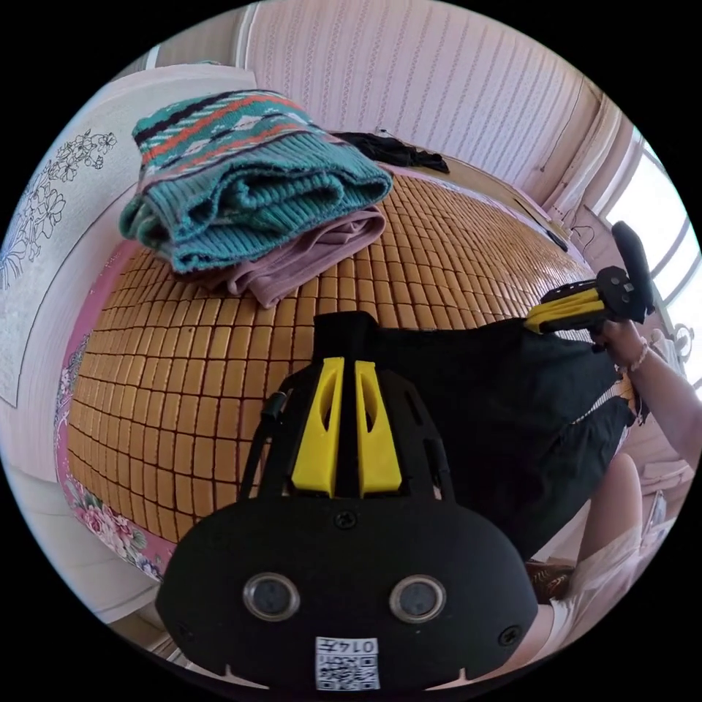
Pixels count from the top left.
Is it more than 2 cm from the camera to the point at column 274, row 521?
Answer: yep
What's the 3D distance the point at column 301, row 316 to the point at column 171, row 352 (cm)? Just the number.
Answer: 17.6
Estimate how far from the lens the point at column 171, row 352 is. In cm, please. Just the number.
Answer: 19.6
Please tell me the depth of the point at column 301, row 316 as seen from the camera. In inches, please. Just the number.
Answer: 9.5
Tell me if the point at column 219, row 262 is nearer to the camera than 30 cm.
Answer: yep
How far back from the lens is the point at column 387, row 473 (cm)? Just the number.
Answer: 6.3
